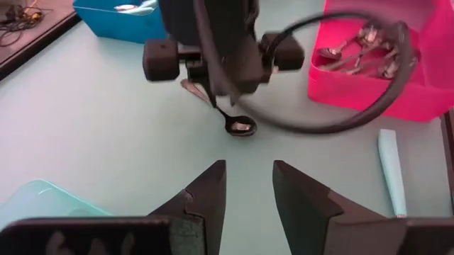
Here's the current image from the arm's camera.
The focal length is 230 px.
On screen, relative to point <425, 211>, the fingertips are higher.
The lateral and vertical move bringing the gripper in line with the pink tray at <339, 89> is 13.8 cm to the right and 0.1 cm up.
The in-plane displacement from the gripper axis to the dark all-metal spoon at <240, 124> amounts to 0.4 cm to the right and 4.6 cm down.
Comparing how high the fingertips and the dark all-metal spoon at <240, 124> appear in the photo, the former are lower.
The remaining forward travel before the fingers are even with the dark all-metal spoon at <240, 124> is 20.4 cm.
